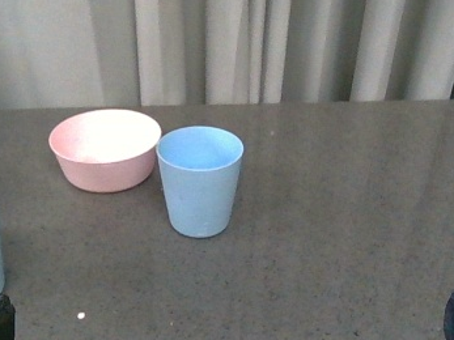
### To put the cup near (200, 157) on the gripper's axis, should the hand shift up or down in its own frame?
Down

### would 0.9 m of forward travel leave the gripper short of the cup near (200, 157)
No

